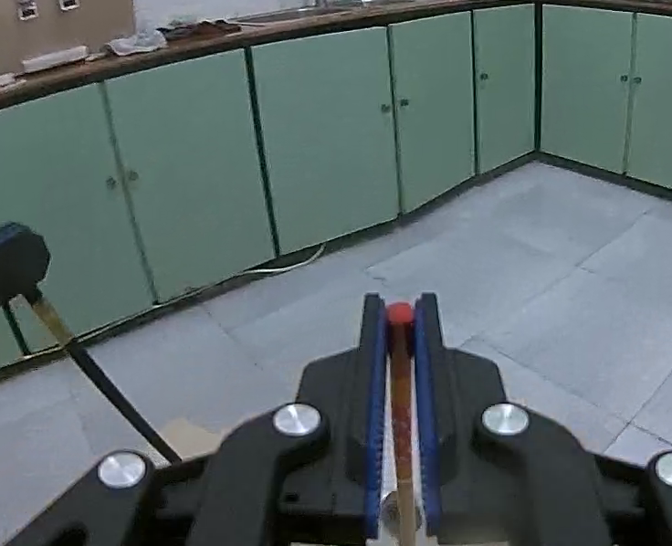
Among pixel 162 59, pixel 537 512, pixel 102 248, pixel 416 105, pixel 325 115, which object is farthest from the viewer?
pixel 416 105

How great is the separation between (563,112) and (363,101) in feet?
3.384

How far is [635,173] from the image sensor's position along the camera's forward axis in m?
2.051

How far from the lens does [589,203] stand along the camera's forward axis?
2.052 metres

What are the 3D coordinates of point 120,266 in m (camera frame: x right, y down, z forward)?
(-0.624, -0.002, 1.547)

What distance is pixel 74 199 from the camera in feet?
4.569

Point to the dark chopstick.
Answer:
(114, 401)

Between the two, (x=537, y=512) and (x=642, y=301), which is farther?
(x=642, y=301)

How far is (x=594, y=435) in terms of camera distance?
3.657 ft

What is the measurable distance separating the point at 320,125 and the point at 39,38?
2.998ft

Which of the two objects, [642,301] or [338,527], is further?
[642,301]

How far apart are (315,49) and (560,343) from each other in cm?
111.0

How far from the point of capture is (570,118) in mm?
2219

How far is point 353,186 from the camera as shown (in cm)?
188.8

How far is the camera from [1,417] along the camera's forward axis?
1.322 m

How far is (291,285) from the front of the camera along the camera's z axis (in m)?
1.804

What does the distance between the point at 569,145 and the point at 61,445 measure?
2.253 m

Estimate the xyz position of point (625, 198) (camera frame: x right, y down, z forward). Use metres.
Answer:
(1.163, -0.271, 2.029)

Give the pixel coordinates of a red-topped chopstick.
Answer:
(402, 456)
